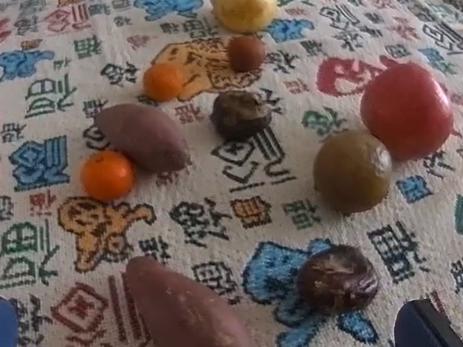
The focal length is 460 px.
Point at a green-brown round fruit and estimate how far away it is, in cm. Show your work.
Pixel: (352, 171)
Endpoints: (343, 130), (361, 211)
Apparent span = √((361 - 343)² + (211 - 130)²) = 83 px
Actual span ≈ 5.0 cm
Depth = focal length · actual span / apparent span = 460 · 5.0 / 83 = 27.7 cm
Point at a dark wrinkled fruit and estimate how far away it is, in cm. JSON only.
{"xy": [337, 278], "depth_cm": 21.7}
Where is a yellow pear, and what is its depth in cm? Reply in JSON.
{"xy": [245, 1], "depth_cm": 40.4}
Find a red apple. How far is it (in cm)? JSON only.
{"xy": [406, 112], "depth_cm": 27.3}
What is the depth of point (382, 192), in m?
0.256
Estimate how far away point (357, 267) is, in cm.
22.4
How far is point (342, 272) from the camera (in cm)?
22.0
